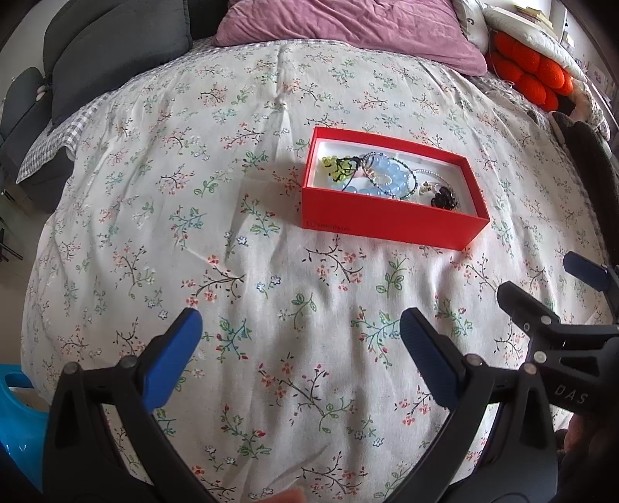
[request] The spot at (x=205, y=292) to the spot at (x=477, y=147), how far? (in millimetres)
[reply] 443 millimetres
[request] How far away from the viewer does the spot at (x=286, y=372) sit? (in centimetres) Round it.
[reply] 17 centimetres
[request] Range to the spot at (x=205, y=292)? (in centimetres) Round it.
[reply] 20 centimetres
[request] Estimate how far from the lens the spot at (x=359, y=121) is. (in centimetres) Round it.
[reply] 30 centimetres
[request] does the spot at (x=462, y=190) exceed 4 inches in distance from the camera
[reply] yes
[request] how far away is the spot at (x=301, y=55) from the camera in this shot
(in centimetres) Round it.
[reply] 36 centimetres
